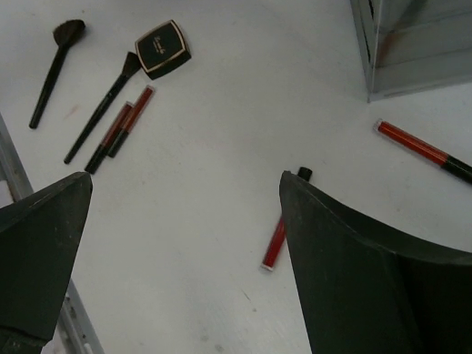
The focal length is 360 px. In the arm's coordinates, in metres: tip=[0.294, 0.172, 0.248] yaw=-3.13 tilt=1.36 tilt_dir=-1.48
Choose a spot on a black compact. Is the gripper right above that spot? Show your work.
Black compact: at (162, 49)
Where the gripper would land: (274, 255)
Offset right in the image ≈ -0.120 m
Offset up in the image ≈ 0.259 m
Image right, in the arm's axes = (cos(yaw), sin(yaw)) = (cos(-3.13), sin(-3.13)) = (-1.000, -0.012)
Image up, in the arm's axes = (-sin(yaw), cos(yaw)) = (0.012, -1.000)
Move = offset right × image right + offset up × image up = -0.120 × (-1.000, -0.012) + 0.259 × (0.012, -1.000) = (0.123, -0.258) m
Goal = tip + move = (0.294, 0.172) + (0.123, -0.258) = (0.417, -0.086) m
Distance to move = √(0.123² + (-0.258)²) = 0.286 m
Lined up (within 0.02 m)? 0.286 ≥ 0.02, so no
